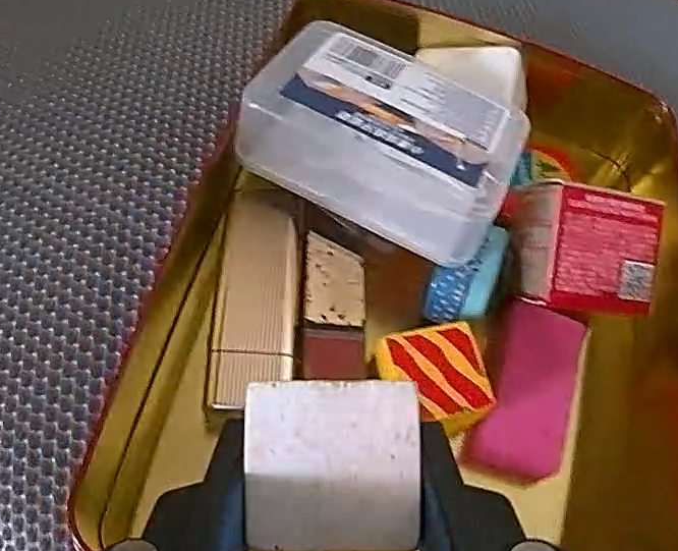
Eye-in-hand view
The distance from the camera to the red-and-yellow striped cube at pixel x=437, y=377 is 8 in.
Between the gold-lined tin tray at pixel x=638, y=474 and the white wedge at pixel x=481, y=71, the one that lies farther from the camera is the white wedge.
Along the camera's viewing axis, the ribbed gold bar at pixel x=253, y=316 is 8 in out.
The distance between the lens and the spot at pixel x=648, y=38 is 14 in.
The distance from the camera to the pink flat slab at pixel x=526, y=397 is 8 in.
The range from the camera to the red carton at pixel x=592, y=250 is 8 in.
